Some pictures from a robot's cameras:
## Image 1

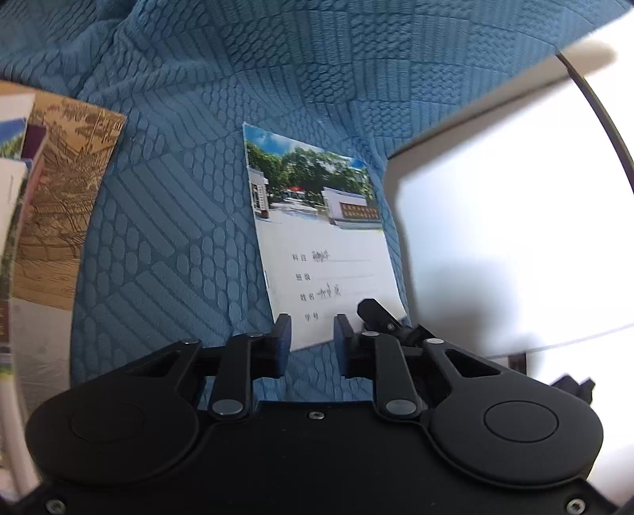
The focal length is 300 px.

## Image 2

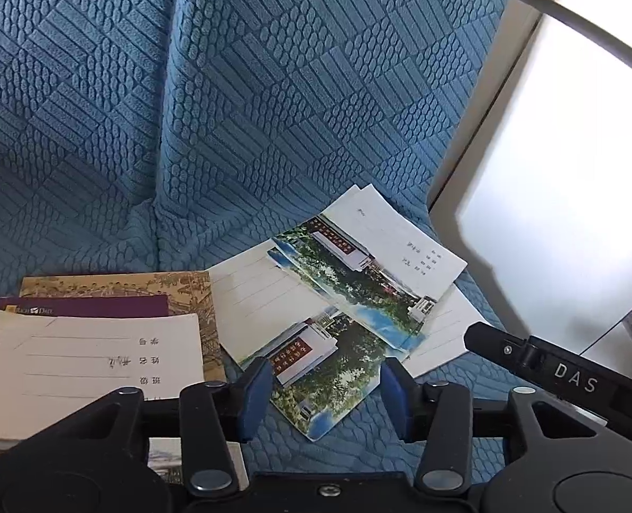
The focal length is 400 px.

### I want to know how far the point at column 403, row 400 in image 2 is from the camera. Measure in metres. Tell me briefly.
About 0.099 meters from the camera.

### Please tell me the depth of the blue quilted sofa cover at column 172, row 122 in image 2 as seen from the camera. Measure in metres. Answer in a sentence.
I'd say 0.355 meters.

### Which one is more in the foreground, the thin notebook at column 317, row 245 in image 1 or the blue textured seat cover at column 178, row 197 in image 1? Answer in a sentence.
The blue textured seat cover is the nearer one.

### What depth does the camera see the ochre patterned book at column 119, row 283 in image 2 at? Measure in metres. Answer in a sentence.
The ochre patterned book at column 119, row 283 in image 2 sits about 0.332 meters away.

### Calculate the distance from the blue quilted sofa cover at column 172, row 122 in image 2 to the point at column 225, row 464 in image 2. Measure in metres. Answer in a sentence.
My estimate is 0.360 meters.

